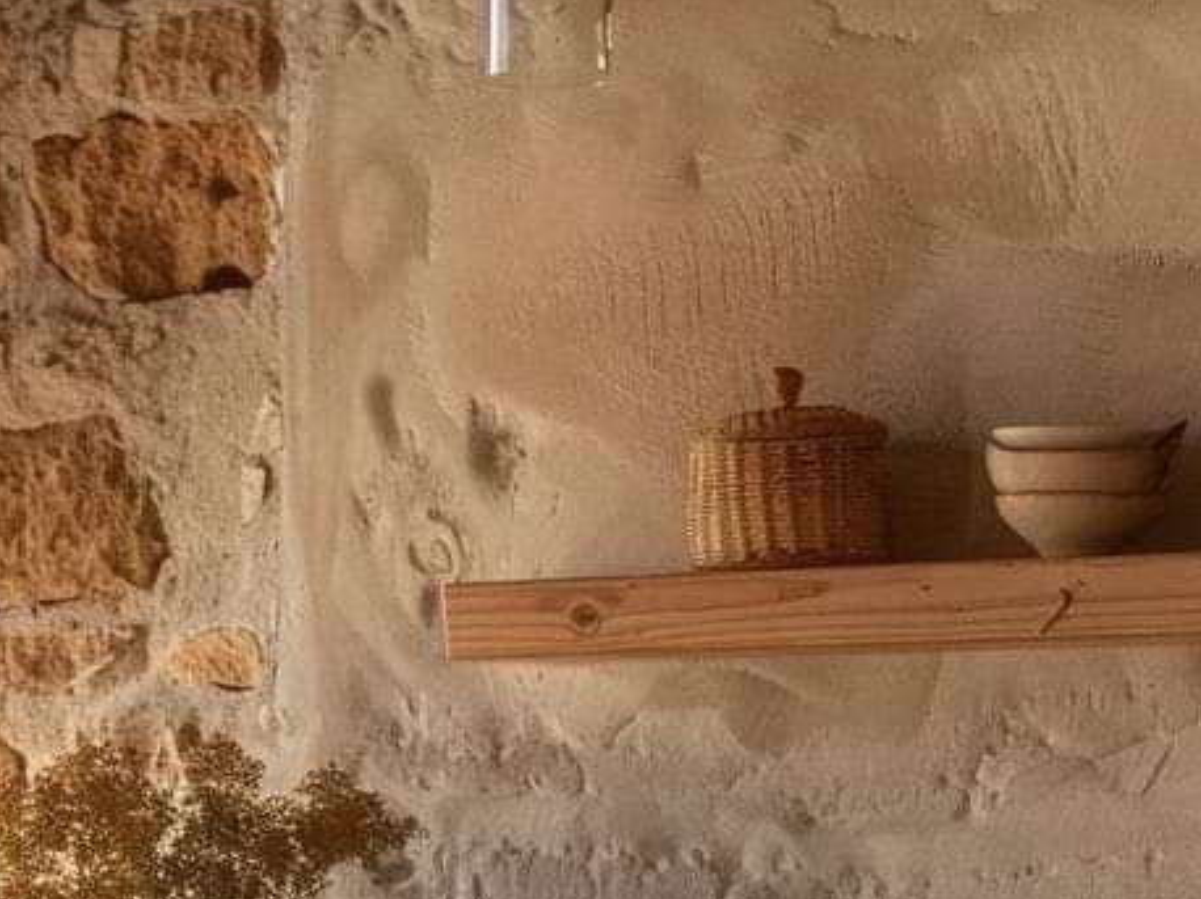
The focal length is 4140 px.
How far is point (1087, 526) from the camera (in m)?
3.791
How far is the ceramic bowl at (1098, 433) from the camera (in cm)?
376.4
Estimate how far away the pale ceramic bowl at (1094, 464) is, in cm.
377.3
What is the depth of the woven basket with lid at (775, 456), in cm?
394.7
